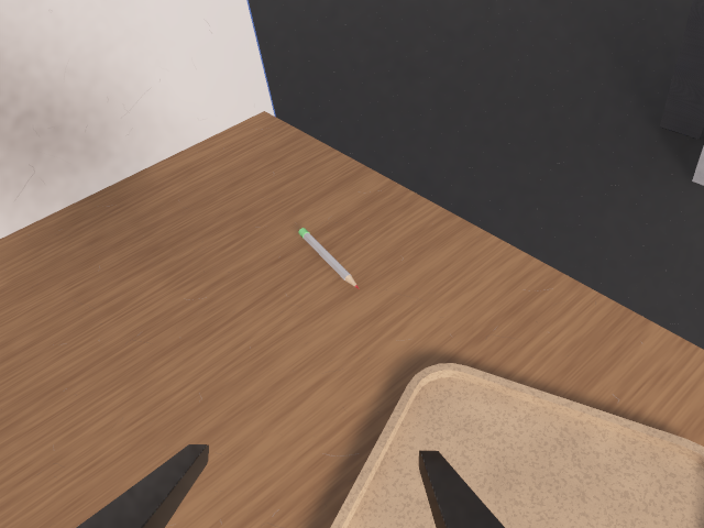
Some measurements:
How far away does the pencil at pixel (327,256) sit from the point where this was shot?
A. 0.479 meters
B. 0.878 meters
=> A
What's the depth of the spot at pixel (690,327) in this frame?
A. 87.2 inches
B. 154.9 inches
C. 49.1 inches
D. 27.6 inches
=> C
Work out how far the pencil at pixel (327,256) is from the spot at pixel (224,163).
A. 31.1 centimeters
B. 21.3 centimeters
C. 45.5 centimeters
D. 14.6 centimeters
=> B
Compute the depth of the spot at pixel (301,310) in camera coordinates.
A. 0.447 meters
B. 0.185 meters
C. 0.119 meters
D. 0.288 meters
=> A
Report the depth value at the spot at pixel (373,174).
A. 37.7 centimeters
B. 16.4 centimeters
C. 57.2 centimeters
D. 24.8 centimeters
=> C
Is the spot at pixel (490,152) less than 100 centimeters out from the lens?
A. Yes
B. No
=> B
